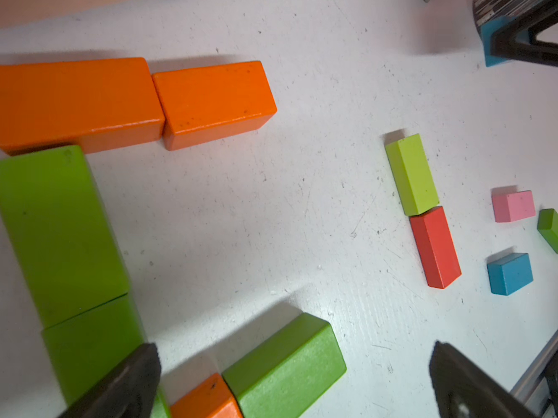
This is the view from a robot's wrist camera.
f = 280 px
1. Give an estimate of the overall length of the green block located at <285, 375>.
5.9 cm.
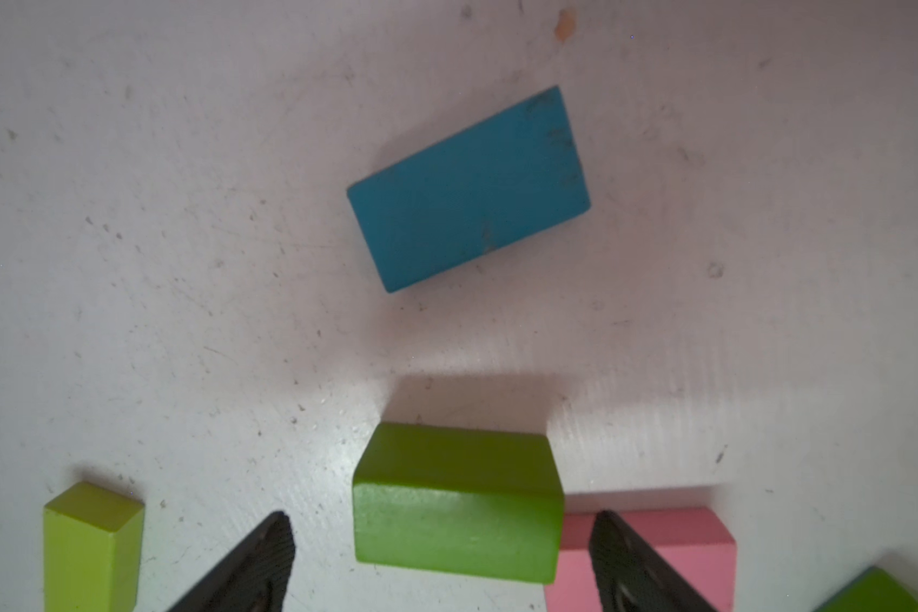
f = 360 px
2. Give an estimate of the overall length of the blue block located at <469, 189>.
6.0 cm.
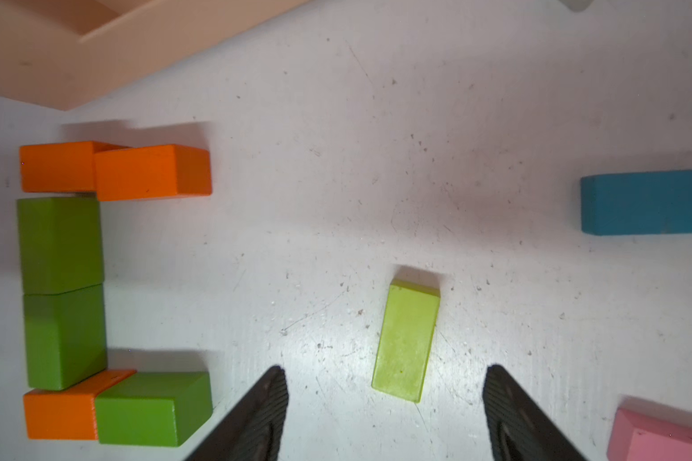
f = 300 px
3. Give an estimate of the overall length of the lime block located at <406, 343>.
6.2 cm.
